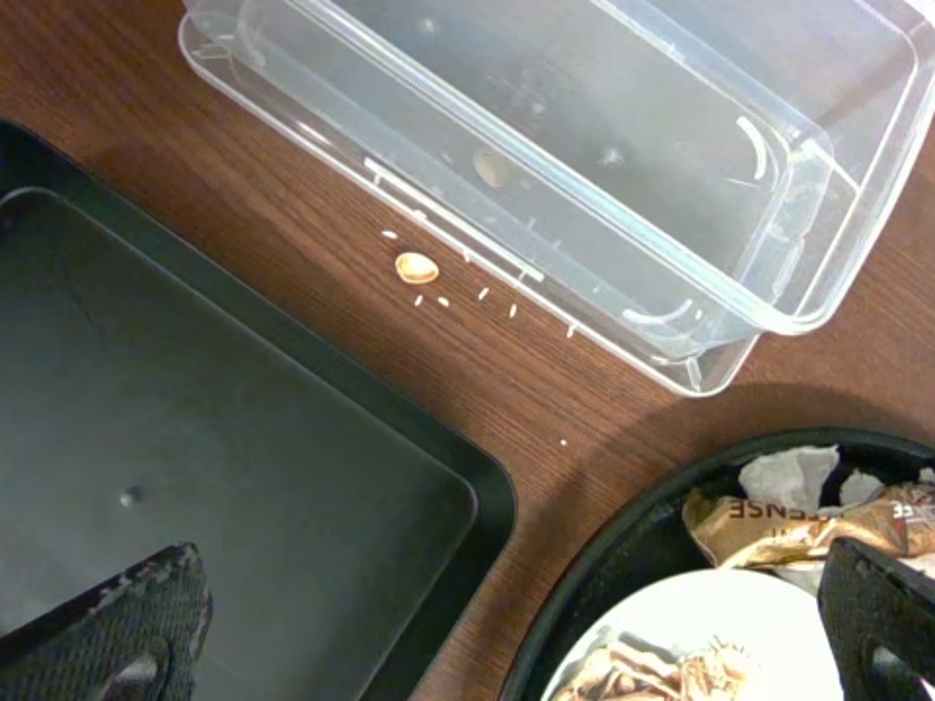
If you faced the camera, which of your ears, right or left, would be farther from the gold wrapper? Answer in JSON.
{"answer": "right"}
Which side of the gold wrapper do I put my fingers on to slide it farther from the gripper, right or left, in the camera view? Answer in JSON.
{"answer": "left"}
If this photo were mirrored left to right, would the part of the shallow black tray at column 641, row 548 end up on the right half? Answer in JSON.
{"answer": "no"}
If arms enter from the left and right edges of the photo and the nearer arm always does the grasp, should the right arm take the shallow black tray at column 641, row 548? Answer in JSON.
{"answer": "yes"}
